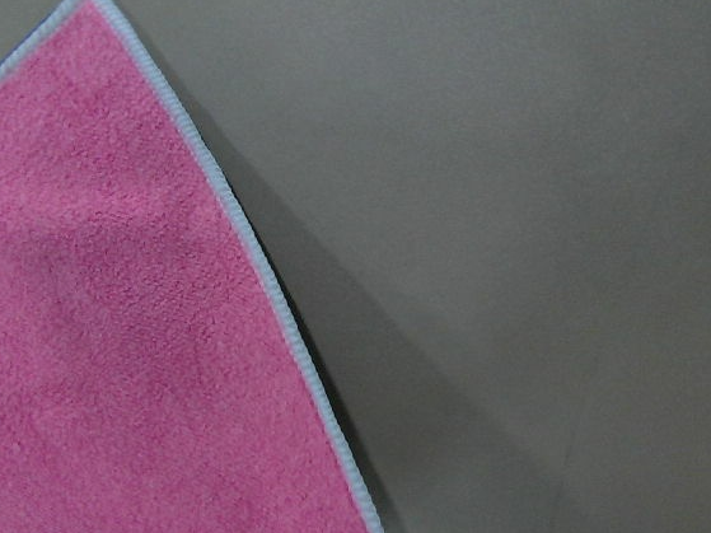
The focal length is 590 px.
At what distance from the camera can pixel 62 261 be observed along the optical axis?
0.738 ft

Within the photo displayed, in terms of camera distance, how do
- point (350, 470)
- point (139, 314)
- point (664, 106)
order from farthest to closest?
point (139, 314) > point (350, 470) > point (664, 106)

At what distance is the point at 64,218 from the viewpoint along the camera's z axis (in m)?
0.225

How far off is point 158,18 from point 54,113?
0.056m

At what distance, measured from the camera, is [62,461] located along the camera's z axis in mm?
226

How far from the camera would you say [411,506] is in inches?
7.65

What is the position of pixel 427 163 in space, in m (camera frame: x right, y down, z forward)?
(0.023, -0.033, 0.190)

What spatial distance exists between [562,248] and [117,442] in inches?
6.82

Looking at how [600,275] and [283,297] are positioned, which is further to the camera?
[283,297]

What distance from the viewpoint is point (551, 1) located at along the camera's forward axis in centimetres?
17.9

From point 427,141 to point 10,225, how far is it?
0.550 ft

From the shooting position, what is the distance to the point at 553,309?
0.595ft

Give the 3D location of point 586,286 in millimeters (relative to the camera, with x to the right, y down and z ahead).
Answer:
(70, 6, 179)

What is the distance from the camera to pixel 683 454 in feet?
0.568

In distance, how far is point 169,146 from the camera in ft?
0.704

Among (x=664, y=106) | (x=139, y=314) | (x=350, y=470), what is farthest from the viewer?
(x=139, y=314)

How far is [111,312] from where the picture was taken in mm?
220

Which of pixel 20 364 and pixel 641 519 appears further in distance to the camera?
pixel 20 364

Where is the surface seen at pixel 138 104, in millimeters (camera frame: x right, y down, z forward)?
(-81, -60, 217)

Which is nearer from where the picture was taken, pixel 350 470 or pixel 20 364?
pixel 350 470

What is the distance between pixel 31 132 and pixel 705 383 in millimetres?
253

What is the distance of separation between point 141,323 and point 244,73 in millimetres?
98

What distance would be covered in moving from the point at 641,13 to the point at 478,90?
5.0 centimetres
